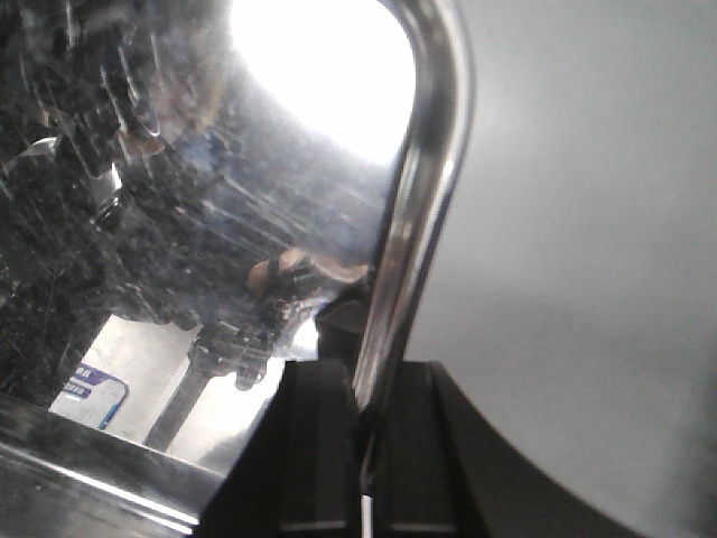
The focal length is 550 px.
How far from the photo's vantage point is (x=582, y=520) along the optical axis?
65 millimetres

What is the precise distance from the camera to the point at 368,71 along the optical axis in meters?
0.15

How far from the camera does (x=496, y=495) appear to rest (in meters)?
0.07

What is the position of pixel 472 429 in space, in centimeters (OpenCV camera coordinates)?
(1.8, 2.8, 8.8)

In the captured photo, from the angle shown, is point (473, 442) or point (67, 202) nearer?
point (473, 442)

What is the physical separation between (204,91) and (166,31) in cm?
1.9

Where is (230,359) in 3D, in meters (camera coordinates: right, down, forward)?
(-0.042, 0.036, 0.183)

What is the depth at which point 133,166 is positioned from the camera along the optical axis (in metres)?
0.17

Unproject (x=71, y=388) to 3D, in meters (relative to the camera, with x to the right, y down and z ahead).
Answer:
(-0.098, 0.047, 0.192)

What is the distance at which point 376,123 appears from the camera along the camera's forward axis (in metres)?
0.16

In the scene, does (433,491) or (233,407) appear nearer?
(433,491)

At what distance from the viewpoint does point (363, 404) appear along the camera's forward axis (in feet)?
0.35

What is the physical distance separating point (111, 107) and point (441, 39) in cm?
10.8

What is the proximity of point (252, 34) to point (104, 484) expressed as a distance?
165 millimetres

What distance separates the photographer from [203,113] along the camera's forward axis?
16.0 cm

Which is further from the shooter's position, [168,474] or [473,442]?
[168,474]

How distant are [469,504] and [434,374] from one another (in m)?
0.04

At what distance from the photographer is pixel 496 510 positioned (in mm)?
67

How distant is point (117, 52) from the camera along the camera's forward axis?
0.16m

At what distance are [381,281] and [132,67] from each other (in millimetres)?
94

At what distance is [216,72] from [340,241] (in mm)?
59
